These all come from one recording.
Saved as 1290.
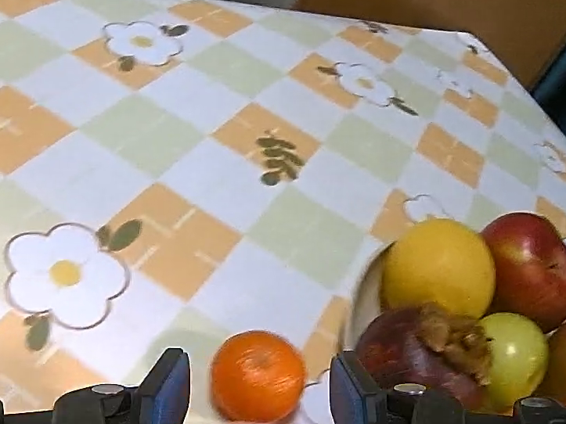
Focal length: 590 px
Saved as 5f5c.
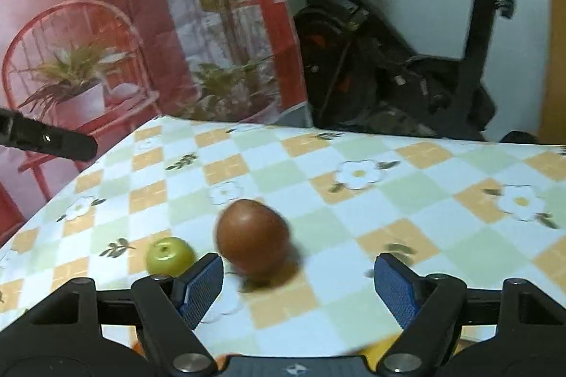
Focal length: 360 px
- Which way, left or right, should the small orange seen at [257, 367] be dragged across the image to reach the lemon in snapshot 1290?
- right
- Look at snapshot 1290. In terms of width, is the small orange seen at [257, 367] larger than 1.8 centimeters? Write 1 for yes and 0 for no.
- 1
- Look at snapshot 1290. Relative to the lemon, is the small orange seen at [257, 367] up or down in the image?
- down
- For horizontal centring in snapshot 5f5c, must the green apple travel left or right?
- right
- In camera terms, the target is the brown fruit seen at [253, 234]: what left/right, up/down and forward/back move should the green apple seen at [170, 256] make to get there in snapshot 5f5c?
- right: 7.2 centimeters, up: 2.3 centimeters, back: 1.1 centimeters
